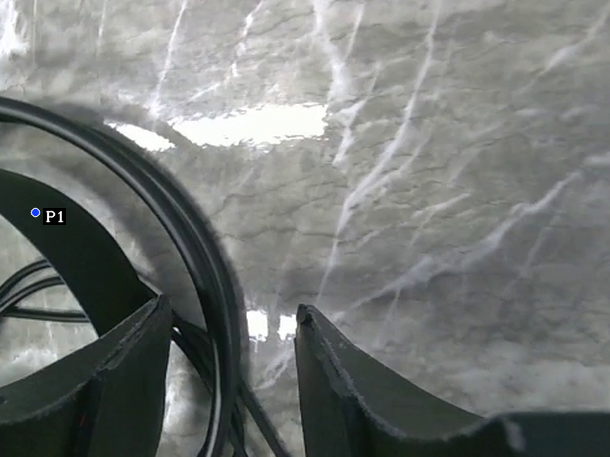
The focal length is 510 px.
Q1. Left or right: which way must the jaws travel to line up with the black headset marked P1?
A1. left

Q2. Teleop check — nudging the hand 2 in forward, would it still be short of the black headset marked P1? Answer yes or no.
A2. no

